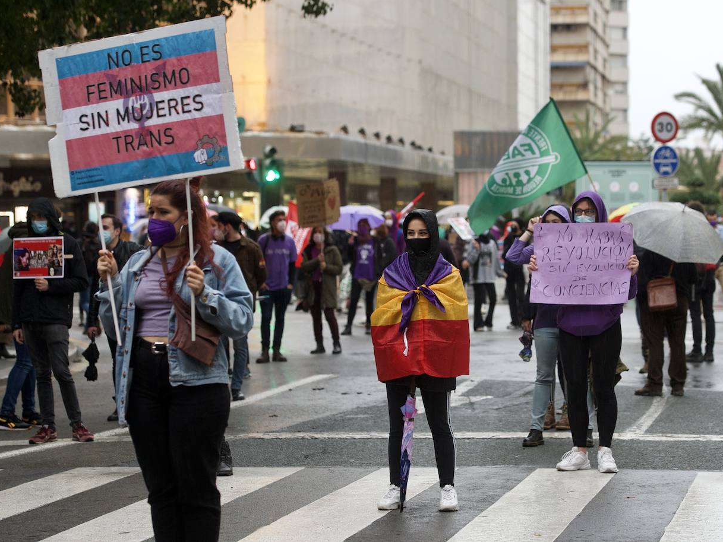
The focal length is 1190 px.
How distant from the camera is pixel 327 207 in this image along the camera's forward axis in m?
19.7

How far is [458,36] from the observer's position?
6983 cm

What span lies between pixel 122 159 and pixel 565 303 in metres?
3.45

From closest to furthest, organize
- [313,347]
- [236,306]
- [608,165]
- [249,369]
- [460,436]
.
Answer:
1. [236,306]
2. [460,436]
3. [249,369]
4. [313,347]
5. [608,165]

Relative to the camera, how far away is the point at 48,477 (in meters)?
8.08

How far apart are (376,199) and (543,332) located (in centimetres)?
4960

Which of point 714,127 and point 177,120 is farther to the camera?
point 714,127

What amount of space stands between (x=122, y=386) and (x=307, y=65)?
46.0 metres

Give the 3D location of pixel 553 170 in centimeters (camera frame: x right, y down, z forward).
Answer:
(186, -97, 1155)

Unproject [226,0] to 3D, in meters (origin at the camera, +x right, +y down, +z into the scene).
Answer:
(-1.89, -3.79, 16.74)

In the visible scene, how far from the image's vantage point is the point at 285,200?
52.5 meters

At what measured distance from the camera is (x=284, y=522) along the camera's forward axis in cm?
658

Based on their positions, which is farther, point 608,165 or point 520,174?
point 608,165

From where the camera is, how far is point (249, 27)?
1824 inches

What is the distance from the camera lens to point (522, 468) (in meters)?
8.12

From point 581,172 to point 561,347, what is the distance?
3.59 metres

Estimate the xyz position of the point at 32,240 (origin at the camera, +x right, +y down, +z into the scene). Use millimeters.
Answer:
(-2664, -245, 9662)

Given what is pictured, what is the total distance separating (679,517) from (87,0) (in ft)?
33.7

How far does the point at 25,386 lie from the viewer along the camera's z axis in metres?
10.6

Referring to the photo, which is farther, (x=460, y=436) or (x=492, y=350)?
(x=492, y=350)

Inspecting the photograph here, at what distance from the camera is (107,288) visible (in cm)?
570

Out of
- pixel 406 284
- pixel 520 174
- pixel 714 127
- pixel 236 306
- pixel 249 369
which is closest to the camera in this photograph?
pixel 236 306

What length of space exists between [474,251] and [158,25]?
732 cm
